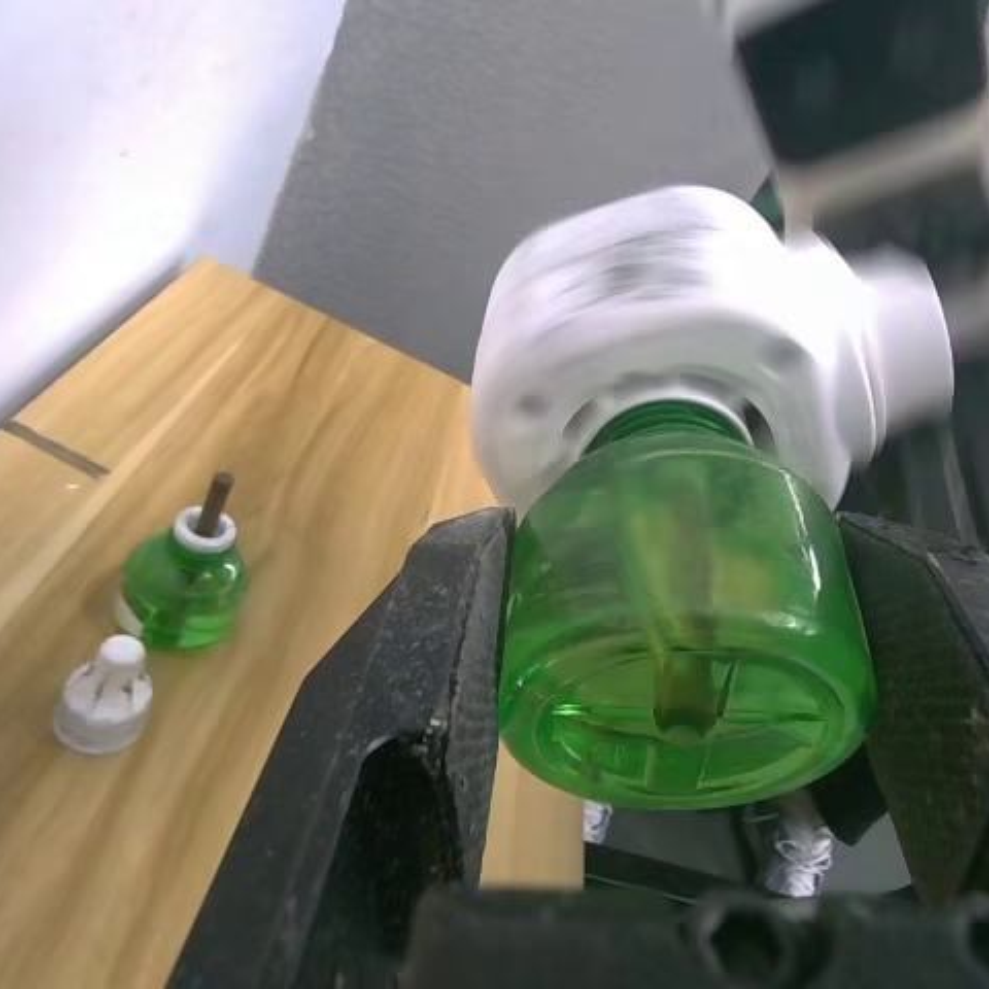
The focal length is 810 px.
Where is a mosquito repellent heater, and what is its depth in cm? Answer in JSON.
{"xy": [689, 343], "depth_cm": 11.2}
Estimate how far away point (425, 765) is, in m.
0.061
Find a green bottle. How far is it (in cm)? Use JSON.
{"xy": [680, 629], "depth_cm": 7.6}
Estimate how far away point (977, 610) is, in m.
0.071
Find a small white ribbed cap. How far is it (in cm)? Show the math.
Location: (101, 691)
Opposite edges: (68, 679), (149, 711)
Size in pixels = √((149 - 68)² + (711 - 679)²) = 87 px
True size ≈ 2.1 cm
Distance from the camera = focal length · true size / size in pixels = 810 · 2.1 / 87 = 19.6 cm
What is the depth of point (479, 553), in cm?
8.3
